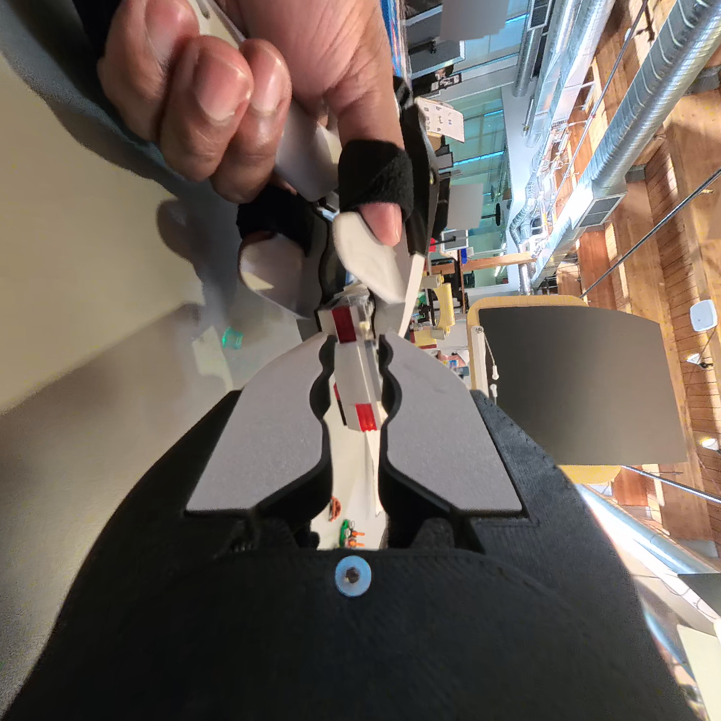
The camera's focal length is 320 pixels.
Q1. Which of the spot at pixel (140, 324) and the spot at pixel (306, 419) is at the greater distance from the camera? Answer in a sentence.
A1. Of the spot at pixel (140, 324) and the spot at pixel (306, 419), the more remote from the camera is the spot at pixel (140, 324).

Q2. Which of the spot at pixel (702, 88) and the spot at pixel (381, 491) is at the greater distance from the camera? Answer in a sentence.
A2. Of the spot at pixel (702, 88) and the spot at pixel (381, 491), the more remote from the camera is the spot at pixel (702, 88).

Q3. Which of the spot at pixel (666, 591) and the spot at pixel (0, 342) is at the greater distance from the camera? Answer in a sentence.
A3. Of the spot at pixel (666, 591) and the spot at pixel (0, 342), the more remote from the camera is the spot at pixel (666, 591).

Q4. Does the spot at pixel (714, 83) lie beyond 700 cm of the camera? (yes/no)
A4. No

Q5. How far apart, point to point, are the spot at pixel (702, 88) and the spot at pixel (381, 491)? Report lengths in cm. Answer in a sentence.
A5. The distance of the spot at pixel (702, 88) from the spot at pixel (381, 491) is about 492.9 cm.

